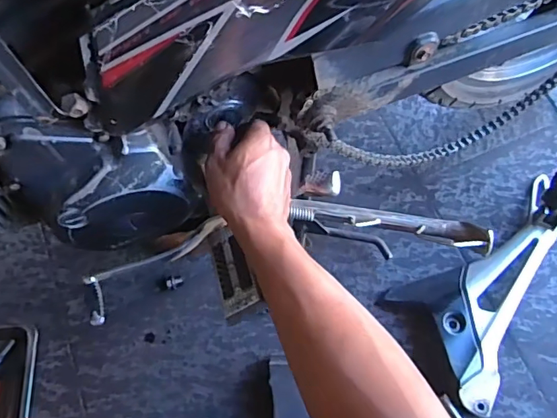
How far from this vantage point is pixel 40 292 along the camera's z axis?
791 millimetres

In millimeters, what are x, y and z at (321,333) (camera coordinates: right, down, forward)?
(32, 88, 348)

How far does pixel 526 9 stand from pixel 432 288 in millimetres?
384

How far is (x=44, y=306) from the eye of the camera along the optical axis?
0.784m

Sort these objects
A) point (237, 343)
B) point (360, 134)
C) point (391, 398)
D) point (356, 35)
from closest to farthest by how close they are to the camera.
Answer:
point (391, 398)
point (356, 35)
point (237, 343)
point (360, 134)

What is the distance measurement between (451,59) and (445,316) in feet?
1.182

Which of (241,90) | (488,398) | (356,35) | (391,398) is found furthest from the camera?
(488,398)

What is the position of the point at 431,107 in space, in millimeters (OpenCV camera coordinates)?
(273, -180, 843)

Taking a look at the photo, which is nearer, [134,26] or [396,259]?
[134,26]

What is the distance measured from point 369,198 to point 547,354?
1.151ft

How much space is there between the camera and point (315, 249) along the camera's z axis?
768mm

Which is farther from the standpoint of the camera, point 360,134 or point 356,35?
point 360,134

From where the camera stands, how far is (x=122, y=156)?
0.421m

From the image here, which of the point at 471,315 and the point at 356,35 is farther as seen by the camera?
the point at 471,315

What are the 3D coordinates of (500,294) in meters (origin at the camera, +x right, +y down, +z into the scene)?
(0.327, 0.125, 0.689)

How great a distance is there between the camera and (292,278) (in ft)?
1.243

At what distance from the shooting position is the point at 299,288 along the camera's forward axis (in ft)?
1.225

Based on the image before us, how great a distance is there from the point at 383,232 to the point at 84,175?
48.1 cm

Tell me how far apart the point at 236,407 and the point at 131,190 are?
0.395 meters

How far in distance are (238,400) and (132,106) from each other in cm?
46.6

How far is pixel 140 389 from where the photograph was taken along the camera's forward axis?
2.367ft

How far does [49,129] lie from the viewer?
39.9cm

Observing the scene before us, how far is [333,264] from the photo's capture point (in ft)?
2.496
